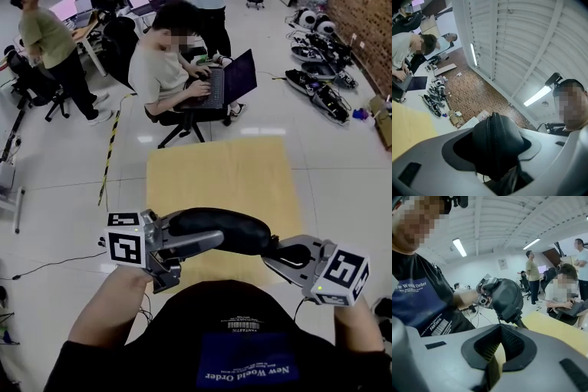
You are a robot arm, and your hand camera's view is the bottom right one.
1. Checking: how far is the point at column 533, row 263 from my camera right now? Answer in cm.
~147.8 cm
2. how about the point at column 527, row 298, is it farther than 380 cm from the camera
no
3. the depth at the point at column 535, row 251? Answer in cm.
~358.3 cm
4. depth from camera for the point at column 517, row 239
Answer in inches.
~93.8 in
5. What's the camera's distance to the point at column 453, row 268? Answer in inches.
~124.6 in
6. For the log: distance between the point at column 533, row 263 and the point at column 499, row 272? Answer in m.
~2.086 m
